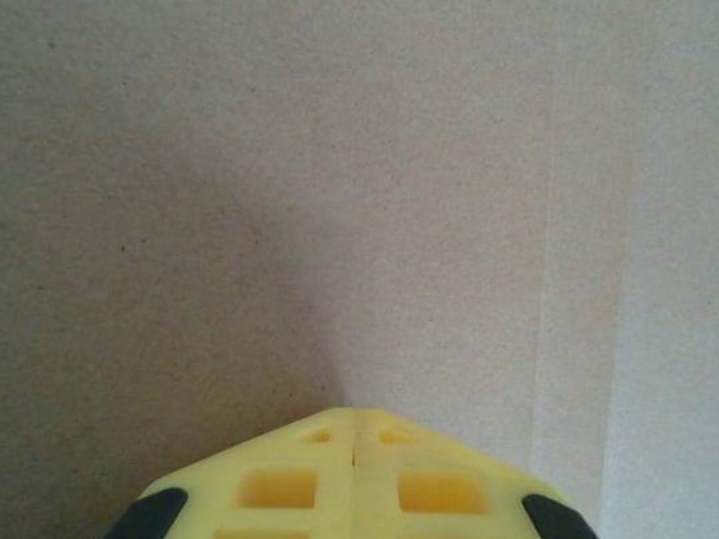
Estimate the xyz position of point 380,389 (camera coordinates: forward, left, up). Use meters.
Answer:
(0.101, -0.004, -0.023)

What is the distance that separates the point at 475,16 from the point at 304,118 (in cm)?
4.8

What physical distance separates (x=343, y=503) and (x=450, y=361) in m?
0.057

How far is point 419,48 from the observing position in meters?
0.096

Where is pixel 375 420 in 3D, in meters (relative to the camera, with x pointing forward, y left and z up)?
(0.084, -0.003, -0.024)

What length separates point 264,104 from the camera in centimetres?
7.7

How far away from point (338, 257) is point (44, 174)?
0.149ft

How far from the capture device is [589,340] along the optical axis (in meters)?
0.157

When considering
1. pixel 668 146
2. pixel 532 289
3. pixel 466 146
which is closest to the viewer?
pixel 466 146

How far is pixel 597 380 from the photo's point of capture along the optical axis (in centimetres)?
16.4

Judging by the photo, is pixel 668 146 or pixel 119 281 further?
pixel 668 146

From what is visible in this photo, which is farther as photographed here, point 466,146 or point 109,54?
point 466,146

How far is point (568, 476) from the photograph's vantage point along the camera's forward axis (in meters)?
0.159

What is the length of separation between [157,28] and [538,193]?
94mm

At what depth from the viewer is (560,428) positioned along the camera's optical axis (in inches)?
5.99

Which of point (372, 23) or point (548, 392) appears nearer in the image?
point (372, 23)

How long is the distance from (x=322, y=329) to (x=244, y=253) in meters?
0.020

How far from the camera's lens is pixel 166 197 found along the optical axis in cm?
6.9

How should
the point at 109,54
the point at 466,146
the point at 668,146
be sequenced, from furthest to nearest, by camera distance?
the point at 668,146 > the point at 466,146 > the point at 109,54

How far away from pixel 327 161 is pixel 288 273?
0.019 m

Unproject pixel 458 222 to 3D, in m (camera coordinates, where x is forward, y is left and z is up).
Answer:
(0.110, -0.021, 0.010)

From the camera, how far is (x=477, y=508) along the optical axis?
0.065 metres

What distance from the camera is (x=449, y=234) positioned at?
0.355 feet
